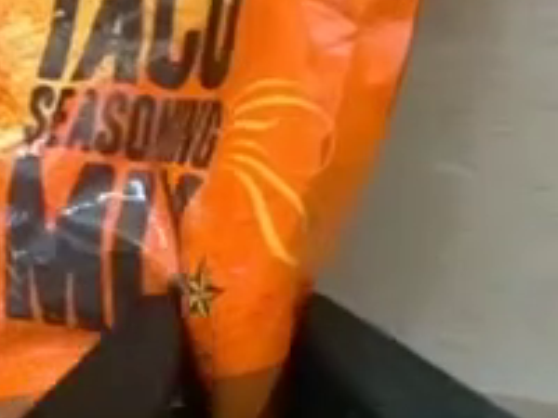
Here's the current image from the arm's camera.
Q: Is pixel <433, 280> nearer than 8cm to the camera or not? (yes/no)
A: no
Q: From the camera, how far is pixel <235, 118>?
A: about 9.3cm
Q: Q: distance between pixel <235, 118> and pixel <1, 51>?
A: about 3.4cm
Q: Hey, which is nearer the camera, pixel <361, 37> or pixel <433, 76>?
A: pixel <361, 37>
